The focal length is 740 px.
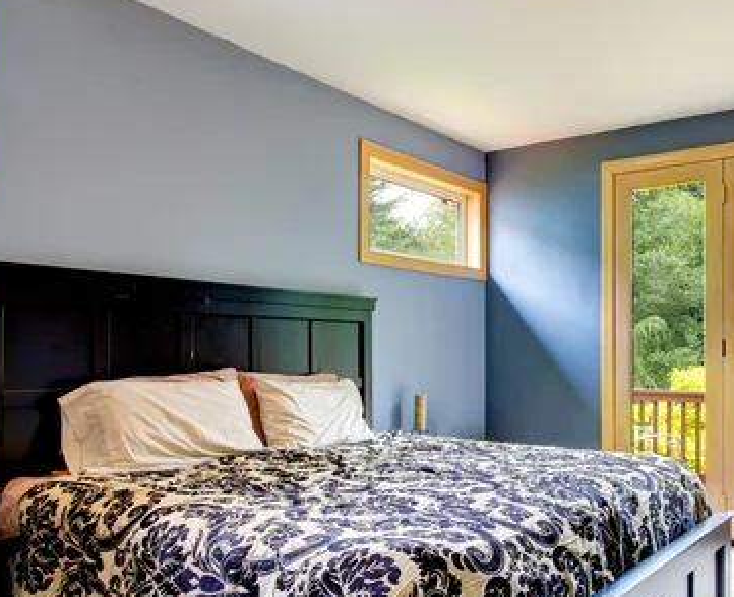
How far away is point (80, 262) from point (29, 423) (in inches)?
26.1

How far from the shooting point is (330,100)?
4.17 metres

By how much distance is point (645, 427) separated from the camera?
476 centimetres

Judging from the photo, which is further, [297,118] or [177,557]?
[297,118]

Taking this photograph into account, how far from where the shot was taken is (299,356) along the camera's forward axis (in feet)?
12.1

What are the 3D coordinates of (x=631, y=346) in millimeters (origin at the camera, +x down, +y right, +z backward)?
(321, 1700, -4873)

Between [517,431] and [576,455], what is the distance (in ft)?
7.42

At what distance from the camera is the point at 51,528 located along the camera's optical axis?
2087 millimetres

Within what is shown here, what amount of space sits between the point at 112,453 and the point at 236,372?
0.90 metres

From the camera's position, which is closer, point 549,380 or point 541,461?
point 541,461

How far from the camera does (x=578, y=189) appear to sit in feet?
16.8

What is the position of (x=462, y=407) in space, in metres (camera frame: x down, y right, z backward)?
(0.76, 0.66, -5.12)

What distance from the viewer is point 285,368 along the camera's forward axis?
3.60 metres

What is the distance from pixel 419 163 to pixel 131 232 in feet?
7.41

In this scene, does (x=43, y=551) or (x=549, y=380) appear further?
(x=549, y=380)

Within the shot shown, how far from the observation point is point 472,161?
5.39 meters

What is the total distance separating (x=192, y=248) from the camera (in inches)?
131

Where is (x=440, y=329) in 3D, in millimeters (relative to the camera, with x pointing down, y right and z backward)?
(219, 481, -4944)

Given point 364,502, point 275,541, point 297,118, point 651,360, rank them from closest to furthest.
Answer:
point 275,541, point 364,502, point 297,118, point 651,360

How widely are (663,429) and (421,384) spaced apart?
1528mm

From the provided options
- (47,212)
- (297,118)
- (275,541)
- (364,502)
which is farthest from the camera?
(297,118)

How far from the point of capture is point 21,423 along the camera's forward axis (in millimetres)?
2527

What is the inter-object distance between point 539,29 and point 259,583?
2839 mm
